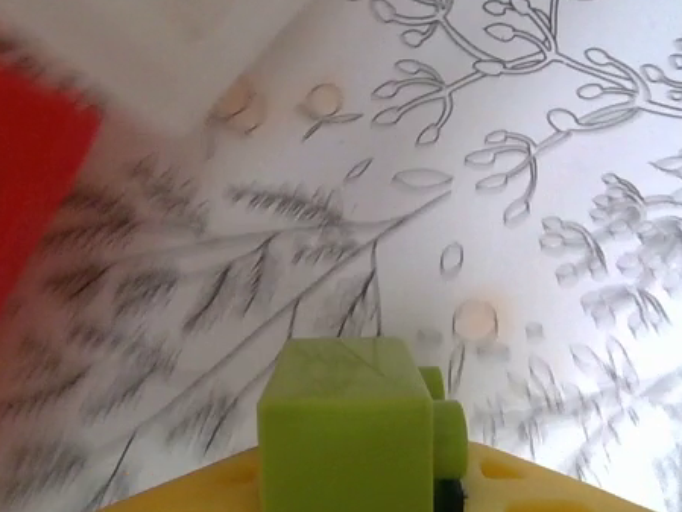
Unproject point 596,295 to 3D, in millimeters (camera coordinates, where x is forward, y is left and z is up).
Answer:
(115, -50, -8)

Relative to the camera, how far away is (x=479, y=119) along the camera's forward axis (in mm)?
117

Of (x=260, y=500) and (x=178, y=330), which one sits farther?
(x=178, y=330)

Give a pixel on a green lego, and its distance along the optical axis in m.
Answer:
[336,456], 0.065 m

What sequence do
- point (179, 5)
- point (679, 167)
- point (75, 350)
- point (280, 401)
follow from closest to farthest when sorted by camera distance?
point (280, 401), point (179, 5), point (679, 167), point (75, 350)

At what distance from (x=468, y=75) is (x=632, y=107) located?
32mm

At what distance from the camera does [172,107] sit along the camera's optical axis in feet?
0.313

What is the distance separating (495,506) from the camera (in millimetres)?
68

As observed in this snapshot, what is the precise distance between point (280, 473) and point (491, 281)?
0.067m

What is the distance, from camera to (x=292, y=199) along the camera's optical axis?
0.124 m

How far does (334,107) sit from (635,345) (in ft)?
0.251

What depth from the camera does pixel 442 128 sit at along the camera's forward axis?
0.118m

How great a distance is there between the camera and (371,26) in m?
0.119

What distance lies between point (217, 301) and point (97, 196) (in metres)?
0.035

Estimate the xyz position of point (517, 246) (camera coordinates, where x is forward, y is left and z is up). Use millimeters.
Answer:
(117, -35, 2)

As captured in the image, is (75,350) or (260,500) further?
(75,350)

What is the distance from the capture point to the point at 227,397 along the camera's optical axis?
0.128 metres

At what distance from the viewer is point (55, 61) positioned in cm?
8.5
